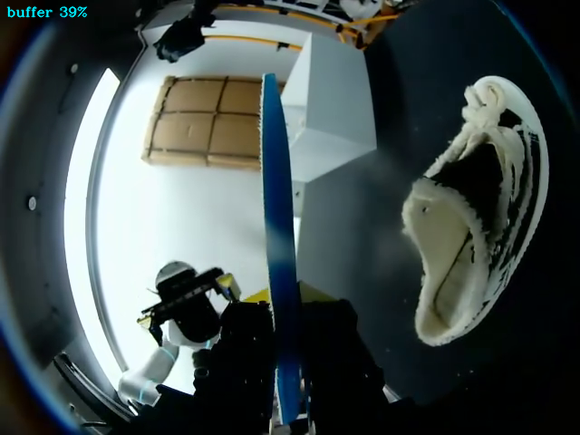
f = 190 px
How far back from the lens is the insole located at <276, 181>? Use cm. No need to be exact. 8
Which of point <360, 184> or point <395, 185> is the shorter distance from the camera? point <395, 185>
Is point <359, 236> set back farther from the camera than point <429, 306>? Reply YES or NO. YES
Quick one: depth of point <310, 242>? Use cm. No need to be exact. 59
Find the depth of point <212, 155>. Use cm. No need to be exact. 126
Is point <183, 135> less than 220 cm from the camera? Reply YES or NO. YES
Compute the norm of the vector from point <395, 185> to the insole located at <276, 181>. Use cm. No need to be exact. 25
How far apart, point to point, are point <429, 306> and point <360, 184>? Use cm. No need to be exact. 27
